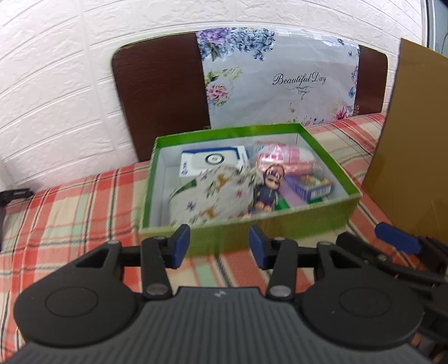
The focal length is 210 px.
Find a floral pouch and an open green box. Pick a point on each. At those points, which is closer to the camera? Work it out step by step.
Floral pouch: pixel (216, 193), depth ≈ 25.0 cm
Open green box: pixel (224, 238), depth ≈ 22.5 cm
Depths: 22.5 < 25.0
Answer: open green box
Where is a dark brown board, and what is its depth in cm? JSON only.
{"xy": [159, 92], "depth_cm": 36.2}
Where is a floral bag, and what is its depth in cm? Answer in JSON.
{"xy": [280, 81], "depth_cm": 42.0}
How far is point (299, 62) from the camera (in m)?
0.400
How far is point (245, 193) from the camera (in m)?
0.253
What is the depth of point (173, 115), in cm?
39.8
